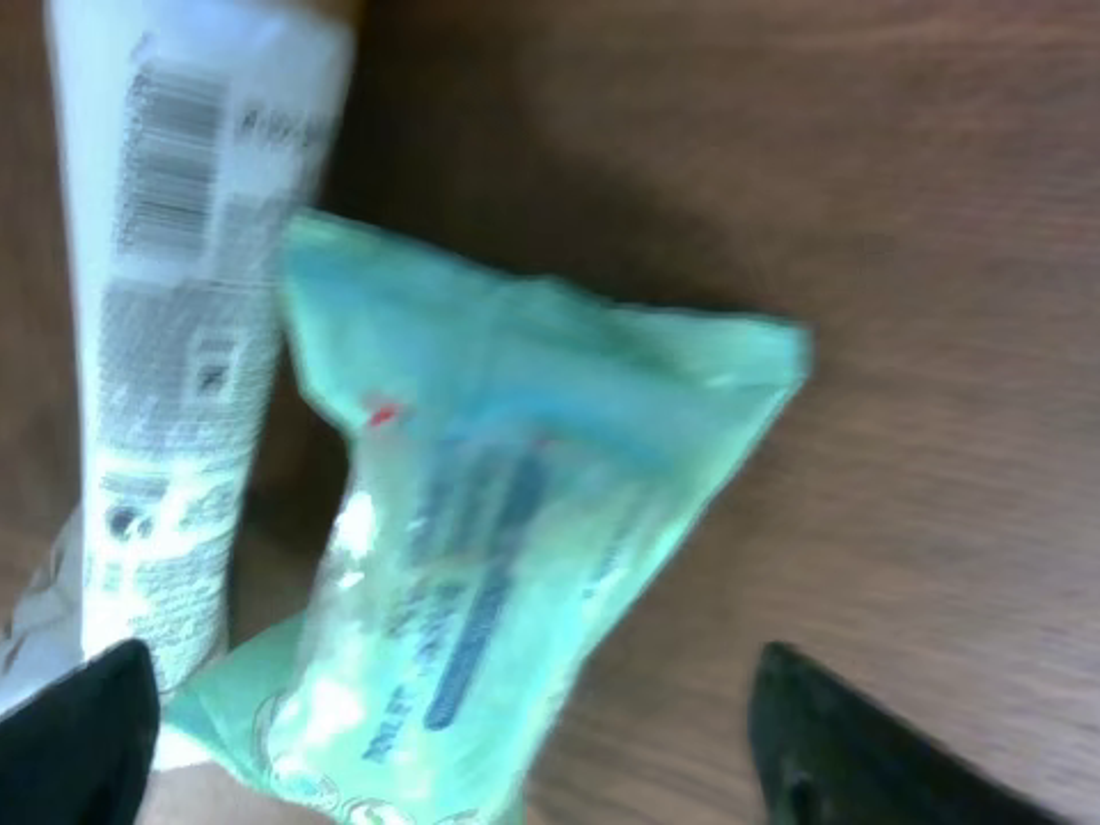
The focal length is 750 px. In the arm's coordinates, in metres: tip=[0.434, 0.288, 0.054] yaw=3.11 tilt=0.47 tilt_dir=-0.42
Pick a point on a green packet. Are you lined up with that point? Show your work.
Green packet: pixel (553, 413)
Going straight down, the gripper lands at: (505, 607)
Error right in the picture ≈ 0.003 m
Error up in the picture ≈ 0.028 m
Picture right, in the arm's axes = (cos(yaw), sin(yaw)) = (cos(3.11), sin(3.11)) = (-1.000, 0.032)
Picture up, in the arm's axes = (-sin(yaw), cos(yaw)) = (-0.032, -1.000)
Move = error right × picture right + error up × picture up = 0.003 × (-1.000, 0.032) + 0.028 × (-0.032, -1.000) = (-0.004, -0.028) m
New position = tip + move = (0.434, 0.288) + (-0.004, -0.028) = (0.430, 0.260) m
Length of the move = √((-0.004)² + (-0.028)²) = 0.028 m
Lined up (within 0.02 m)? 0.028 ≥ 0.02, so no
